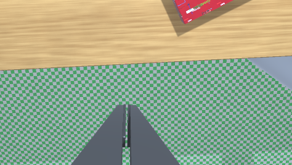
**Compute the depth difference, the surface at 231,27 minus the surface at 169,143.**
-0.99 m

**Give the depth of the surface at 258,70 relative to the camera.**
1.33 m

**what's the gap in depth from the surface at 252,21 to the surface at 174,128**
0.96 m

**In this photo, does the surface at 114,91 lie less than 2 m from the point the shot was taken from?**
yes

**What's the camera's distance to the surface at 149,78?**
1.31 m

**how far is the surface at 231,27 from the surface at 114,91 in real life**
0.92 m

